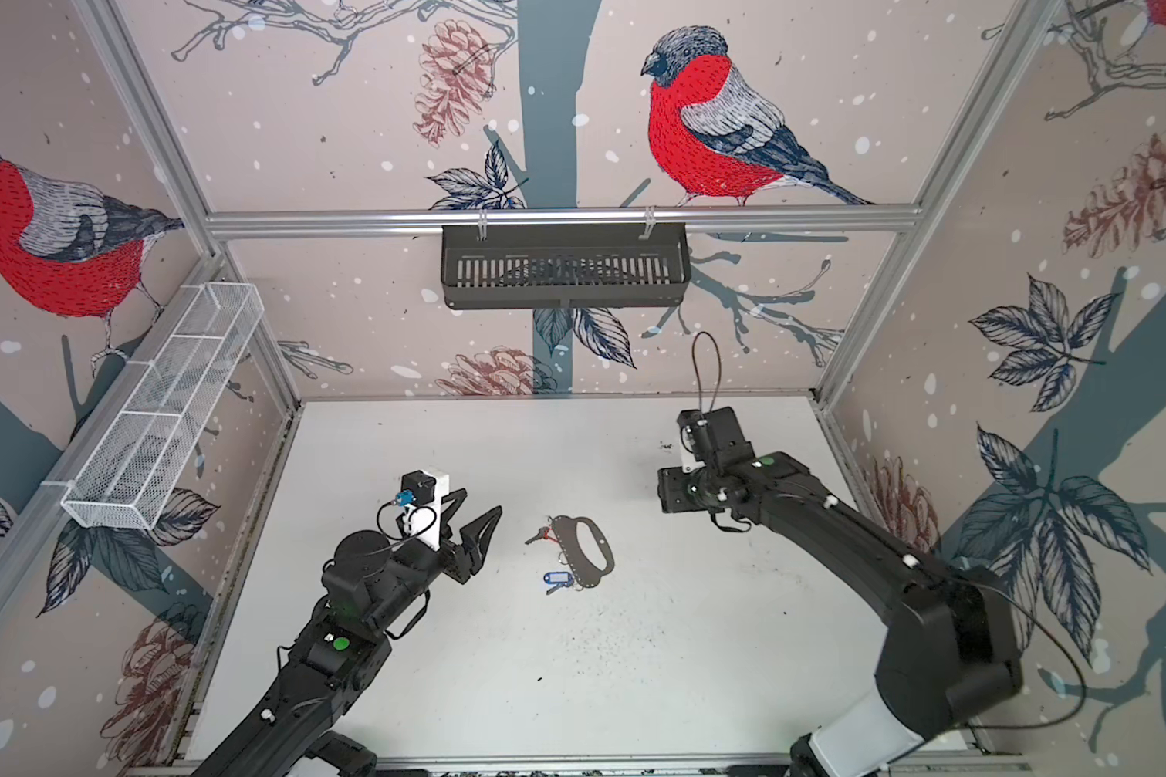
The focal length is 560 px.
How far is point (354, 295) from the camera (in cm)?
111.3
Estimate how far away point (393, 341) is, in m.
1.187
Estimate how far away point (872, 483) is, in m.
1.114
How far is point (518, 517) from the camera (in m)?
1.035
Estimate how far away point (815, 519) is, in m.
0.560
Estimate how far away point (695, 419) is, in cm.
72.0
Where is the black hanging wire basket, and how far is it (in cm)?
(526, 266), 110.7 cm
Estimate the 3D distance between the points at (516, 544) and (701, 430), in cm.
43.2
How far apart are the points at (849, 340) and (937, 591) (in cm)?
81.9
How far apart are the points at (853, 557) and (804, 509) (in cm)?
6.9
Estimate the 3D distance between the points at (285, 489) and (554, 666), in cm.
62.7
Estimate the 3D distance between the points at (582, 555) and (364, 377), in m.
0.639
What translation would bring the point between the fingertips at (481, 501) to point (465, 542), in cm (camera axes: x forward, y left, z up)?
-7.2, 1.3, -4.2
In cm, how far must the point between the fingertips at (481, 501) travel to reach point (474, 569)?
9.6
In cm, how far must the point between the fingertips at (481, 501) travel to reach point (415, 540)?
11.1
